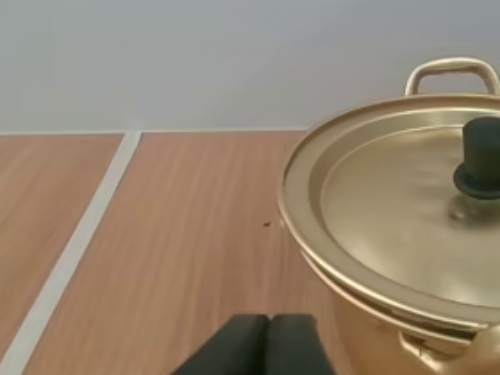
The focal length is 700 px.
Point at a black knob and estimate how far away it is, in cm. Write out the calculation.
Location: (486, 175)
Edges: (487, 116), (487, 199)
Apparent size = 199 − 116 = 83 px
Real size ≈ 3.3 cm
Depth = focal length × real size ÷ apparent size = 700 × 3.3 ÷ 83 = 27.8 cm
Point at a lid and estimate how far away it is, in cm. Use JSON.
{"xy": [470, 211], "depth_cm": 26.9}
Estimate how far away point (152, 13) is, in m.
0.46
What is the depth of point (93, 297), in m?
0.35
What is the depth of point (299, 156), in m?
0.31
